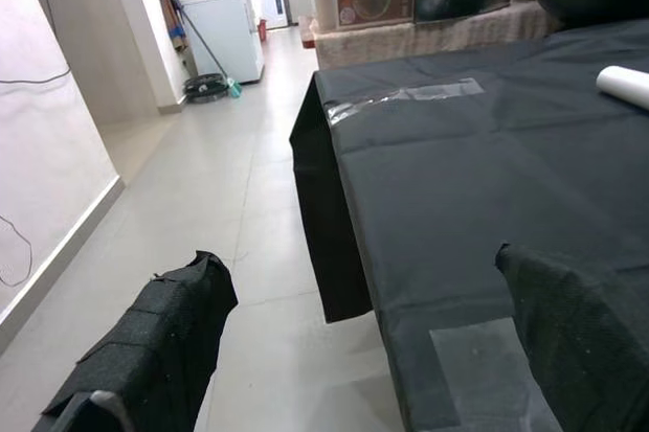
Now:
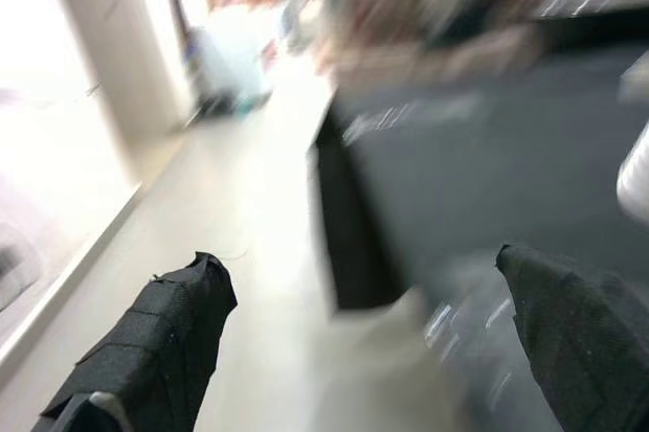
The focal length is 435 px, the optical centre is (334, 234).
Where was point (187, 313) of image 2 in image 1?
on the gripper
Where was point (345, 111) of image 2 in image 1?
[325, 95]
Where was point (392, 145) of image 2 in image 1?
[374, 139]
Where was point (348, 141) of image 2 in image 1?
[323, 133]
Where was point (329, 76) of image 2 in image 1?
[315, 56]
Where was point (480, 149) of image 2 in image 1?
[483, 144]
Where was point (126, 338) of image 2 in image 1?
on the gripper
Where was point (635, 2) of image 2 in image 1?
out of view
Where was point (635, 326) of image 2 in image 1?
on the gripper
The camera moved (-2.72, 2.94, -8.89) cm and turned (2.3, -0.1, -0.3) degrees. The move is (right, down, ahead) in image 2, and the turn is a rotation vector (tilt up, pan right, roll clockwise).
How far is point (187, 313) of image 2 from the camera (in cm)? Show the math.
In image 1: it moves with the camera, so can't triangulate
Depth by eye ~ 7.8 cm
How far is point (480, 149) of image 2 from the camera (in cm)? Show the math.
In image 1: (483, 144)
Lens distortion: small
With the camera's turn undone = (483, 144) rotated by (-2.3, 0.1, 0.3) degrees = (483, 163)
Parallax in y = 163 - 149 = 14 px
Pixels from centre = 163 - 234 = -71 px
Depth = (focal length * move down - pixels from centre * move ahead) / parallax = (435 * 2.94 - (-71) * (-8.89)) / 14 = (1278.9 - 631.19) / 14 = 647.71 / 14 = 46.3 cm
